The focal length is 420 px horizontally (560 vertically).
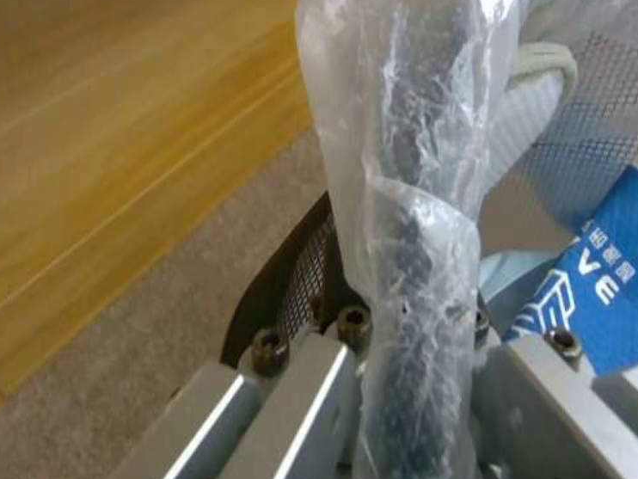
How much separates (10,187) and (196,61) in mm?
200

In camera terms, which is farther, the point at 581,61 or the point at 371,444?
the point at 581,61

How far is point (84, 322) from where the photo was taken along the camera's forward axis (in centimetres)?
41.7

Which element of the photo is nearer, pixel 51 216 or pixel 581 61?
pixel 581 61

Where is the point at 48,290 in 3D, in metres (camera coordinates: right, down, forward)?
(-0.220, 0.031, 0.358)

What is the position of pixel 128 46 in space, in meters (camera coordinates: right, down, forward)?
(-0.207, -0.159, 0.467)

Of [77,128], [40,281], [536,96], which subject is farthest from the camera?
[77,128]

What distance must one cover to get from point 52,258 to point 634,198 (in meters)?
0.394

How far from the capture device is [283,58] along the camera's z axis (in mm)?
499

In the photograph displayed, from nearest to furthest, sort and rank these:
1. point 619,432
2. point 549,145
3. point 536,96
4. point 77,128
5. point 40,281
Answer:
point 619,432 < point 536,96 < point 549,145 < point 40,281 < point 77,128

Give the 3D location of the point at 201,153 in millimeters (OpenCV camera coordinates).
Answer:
(-117, -65, 428)

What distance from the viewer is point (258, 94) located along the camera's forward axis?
46.8 cm

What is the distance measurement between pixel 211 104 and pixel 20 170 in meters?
0.174

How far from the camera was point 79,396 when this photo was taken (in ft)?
1.301

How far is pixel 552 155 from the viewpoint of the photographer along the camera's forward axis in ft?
0.609

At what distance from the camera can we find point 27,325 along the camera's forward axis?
0.360 m

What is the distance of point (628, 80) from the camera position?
0.153 m

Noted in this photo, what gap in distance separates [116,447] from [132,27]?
1.091 ft

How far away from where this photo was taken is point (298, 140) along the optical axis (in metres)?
0.568

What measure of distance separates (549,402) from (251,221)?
45.0cm

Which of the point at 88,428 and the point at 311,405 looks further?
the point at 88,428

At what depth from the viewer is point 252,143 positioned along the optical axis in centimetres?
49.3

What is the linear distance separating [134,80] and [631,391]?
47.0cm
